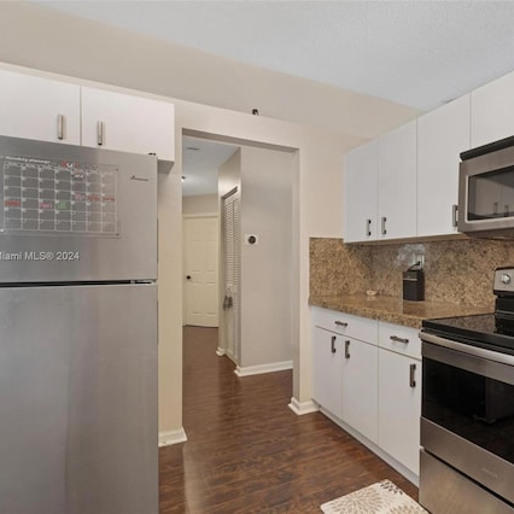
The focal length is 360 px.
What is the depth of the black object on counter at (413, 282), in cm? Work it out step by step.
Endpoints: (415, 263), (414, 301)
True size ≈ 28.0 cm
Apparent size = sqrt((415 - 414)^2 + (301 - 263)^2) = 38 px
Depth = focal length * true size / apparent size = 360 * 28.0 / 38 = 265.3 cm
